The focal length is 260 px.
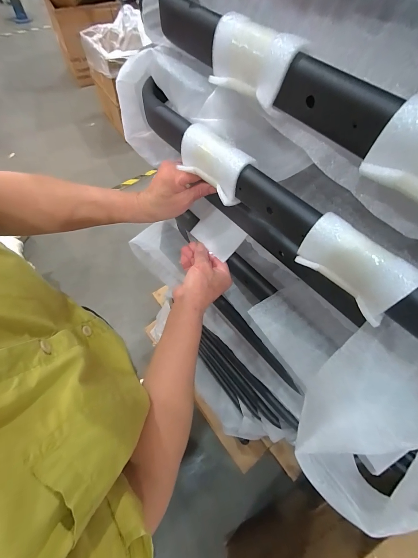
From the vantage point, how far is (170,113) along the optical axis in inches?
11.53

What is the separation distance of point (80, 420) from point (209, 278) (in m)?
0.208

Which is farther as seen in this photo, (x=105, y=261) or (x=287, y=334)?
(x=105, y=261)

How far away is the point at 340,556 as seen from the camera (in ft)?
1.821

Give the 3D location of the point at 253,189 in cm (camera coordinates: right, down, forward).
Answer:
(4.3, -8.7, 24.6)

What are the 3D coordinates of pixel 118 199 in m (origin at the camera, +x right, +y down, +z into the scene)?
(-0.116, -0.104, 0.329)

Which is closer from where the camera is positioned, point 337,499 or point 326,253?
point 326,253

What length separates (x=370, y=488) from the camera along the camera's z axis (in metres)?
0.266

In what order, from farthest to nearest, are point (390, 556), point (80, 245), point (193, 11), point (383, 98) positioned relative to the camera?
point (80, 245) > point (390, 556) > point (193, 11) > point (383, 98)

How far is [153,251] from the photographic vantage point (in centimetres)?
56.1

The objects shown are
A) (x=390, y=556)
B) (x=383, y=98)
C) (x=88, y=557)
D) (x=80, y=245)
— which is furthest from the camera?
(x=80, y=245)

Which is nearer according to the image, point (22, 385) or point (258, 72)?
point (22, 385)

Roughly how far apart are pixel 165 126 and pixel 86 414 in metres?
0.312

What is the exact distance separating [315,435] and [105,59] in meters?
2.534

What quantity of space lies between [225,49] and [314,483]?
1.344 ft

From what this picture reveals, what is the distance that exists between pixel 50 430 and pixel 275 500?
1217 mm

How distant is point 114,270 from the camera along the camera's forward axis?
151.6 centimetres

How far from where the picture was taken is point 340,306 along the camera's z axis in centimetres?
29.2

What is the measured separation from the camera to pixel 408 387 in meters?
0.229

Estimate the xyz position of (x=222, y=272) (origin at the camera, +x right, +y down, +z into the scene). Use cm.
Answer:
(2.0, -1.1, 37.3)

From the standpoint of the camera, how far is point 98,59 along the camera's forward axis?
1.895 metres

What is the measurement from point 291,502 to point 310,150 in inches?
49.51

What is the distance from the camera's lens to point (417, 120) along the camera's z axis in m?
0.143
